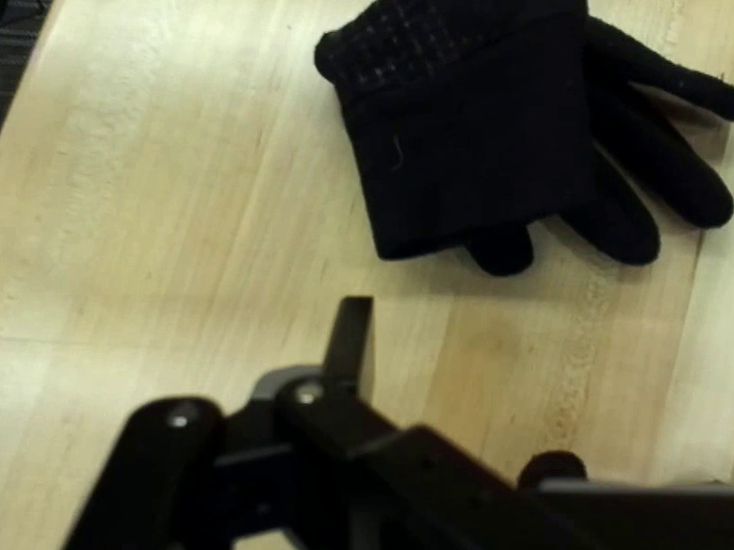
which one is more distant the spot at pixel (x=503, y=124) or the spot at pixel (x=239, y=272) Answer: The spot at pixel (x=239, y=272)
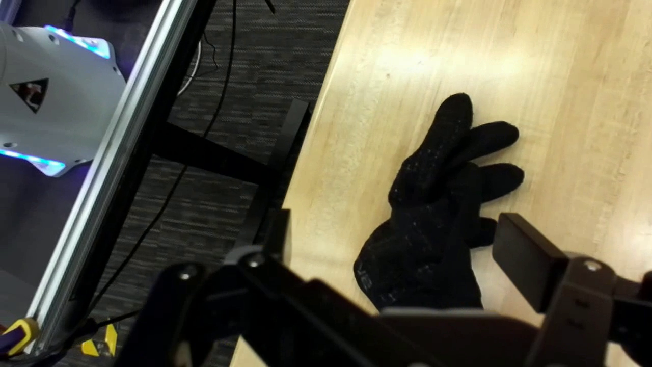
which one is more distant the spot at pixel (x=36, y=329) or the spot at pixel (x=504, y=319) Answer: The spot at pixel (x=36, y=329)
